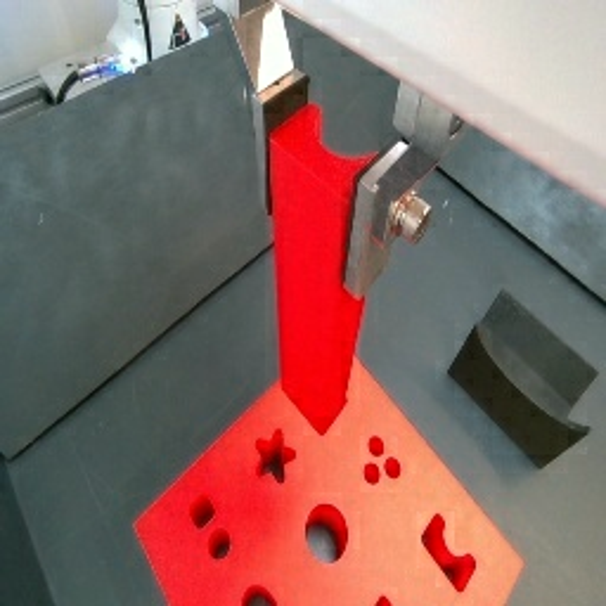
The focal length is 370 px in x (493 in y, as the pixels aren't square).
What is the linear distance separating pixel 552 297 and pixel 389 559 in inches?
14.65

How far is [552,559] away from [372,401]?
0.654 ft

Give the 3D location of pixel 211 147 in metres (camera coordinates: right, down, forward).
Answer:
(-0.100, -0.141, 0.439)

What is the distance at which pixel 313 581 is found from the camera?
11.10 inches

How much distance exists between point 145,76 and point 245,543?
1.181ft

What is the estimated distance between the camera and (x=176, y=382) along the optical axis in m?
0.403

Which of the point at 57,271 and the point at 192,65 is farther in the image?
the point at 192,65

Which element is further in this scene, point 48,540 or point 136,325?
point 136,325

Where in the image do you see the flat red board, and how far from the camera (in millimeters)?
(226, 486), 309 millimeters

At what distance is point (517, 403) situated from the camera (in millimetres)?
368

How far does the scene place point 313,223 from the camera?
13.3 cm

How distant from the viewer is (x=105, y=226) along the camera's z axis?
0.382 meters

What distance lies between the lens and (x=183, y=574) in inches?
10.95

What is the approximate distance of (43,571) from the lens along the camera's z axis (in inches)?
12.40

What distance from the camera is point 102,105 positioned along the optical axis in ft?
1.220

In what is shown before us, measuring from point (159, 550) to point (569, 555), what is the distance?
14.49 inches

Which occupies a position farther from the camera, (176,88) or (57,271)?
(176,88)

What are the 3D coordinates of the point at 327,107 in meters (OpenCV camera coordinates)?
(0.044, -0.206, 0.511)
